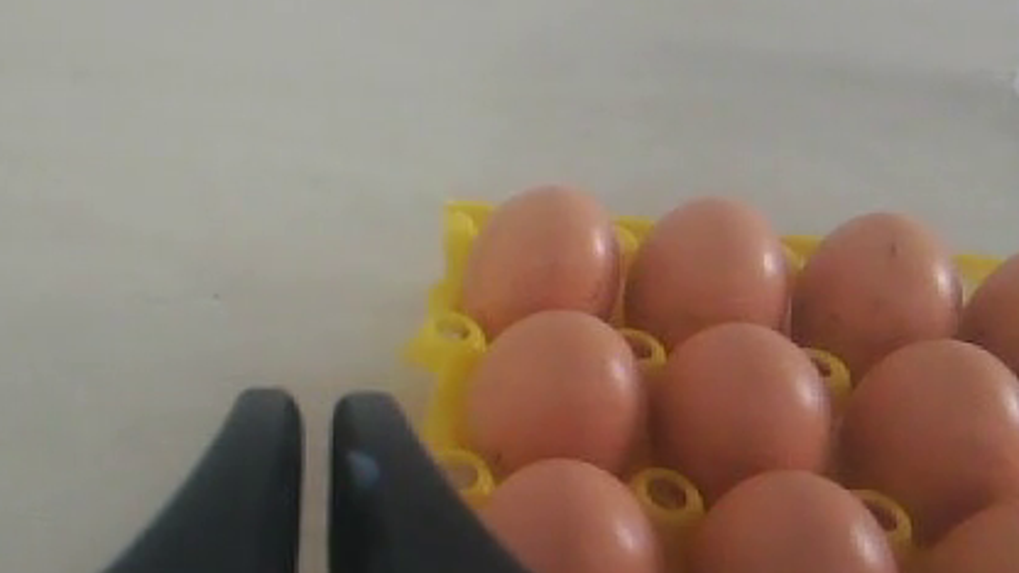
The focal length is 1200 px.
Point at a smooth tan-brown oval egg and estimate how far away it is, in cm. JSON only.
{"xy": [554, 390], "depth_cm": 27.8}
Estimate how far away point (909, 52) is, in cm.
57.8
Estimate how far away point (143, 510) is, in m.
0.324
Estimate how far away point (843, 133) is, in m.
0.512
